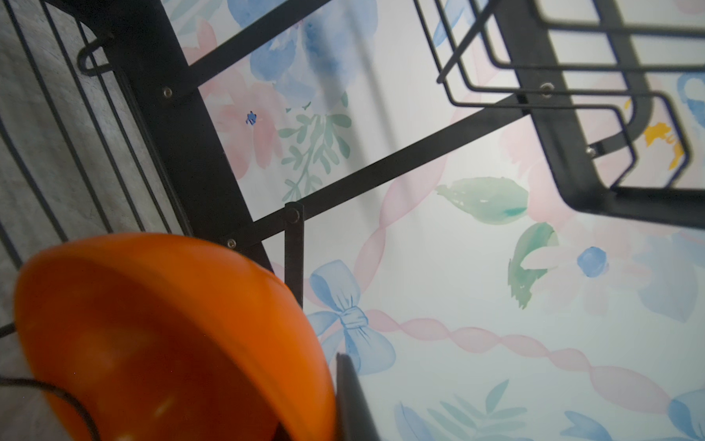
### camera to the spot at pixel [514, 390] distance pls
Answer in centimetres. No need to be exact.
The camera is 33 centimetres from the spot at pixel [514, 390].

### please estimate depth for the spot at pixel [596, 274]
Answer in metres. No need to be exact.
Its depth is about 0.30 metres.

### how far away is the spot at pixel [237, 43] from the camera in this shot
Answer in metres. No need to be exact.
Roughly 0.14 metres.

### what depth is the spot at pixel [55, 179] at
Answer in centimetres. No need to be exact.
About 12 centimetres from the camera.

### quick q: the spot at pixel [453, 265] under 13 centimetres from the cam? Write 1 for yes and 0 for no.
0

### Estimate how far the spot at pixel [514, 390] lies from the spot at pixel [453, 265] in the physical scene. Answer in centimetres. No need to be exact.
That's roughly 16 centimetres.

